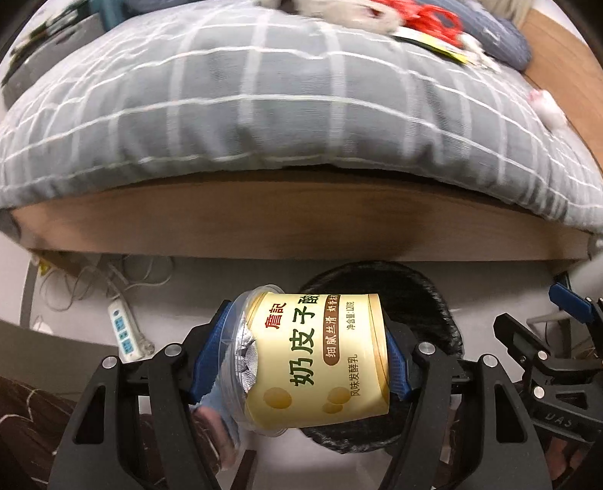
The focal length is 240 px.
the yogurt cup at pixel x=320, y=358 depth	81 mm
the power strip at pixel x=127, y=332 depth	447 mm
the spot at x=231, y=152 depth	124 mm
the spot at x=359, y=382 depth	75 mm
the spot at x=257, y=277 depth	563 mm
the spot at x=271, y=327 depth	91 mm
